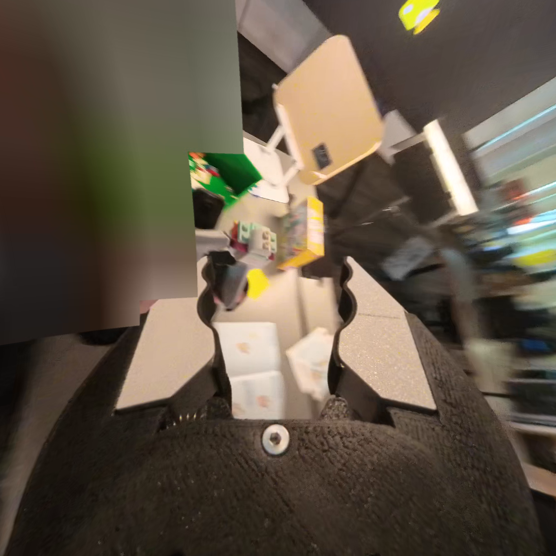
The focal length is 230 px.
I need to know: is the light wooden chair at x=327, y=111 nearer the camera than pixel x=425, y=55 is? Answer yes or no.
yes
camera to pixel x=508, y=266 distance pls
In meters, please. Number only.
4.841
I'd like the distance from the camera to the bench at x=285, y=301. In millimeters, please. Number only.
710
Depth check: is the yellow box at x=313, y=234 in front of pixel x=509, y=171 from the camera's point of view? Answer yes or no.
yes
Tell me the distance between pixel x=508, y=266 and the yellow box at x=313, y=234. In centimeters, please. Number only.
628.7
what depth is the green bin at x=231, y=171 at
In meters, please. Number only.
0.670
